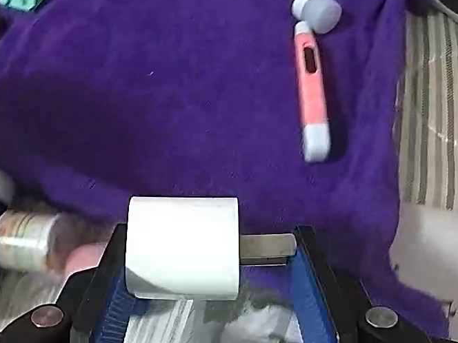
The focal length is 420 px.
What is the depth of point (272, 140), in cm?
21.6
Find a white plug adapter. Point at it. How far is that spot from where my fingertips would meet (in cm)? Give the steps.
Where the fingertips would meet: at (217, 244), depth ~ 12.9 cm
White plug adapter: at (183, 257), depth ~ 10.0 cm
Forward = object depth - fingertip depth = 10.0 - 12.9 = -2.9 cm
Right of the fingertips ~ -0.9 cm
Down from the fingertips ~ -0.5 cm
Distance = sqrt(forward**2 + right**2 + down**2) = sqrt((-2.9)**2 + (-0.9)**2 + (-0.5)**2) = 3.1 cm
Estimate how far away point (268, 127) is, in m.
0.220
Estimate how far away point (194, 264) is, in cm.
10.0
